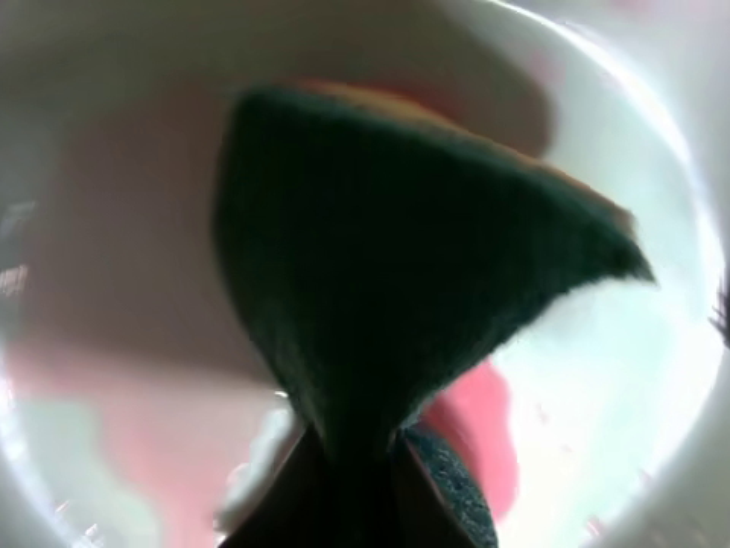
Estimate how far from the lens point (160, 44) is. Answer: 8.4 centimetres
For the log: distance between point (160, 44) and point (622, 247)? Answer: 10.1 centimetres
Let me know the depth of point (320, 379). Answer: 8.5 centimetres
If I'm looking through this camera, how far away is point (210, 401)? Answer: 10.7 centimetres
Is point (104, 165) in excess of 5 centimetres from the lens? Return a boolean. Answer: true
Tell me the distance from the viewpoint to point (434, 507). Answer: 6.3 centimetres
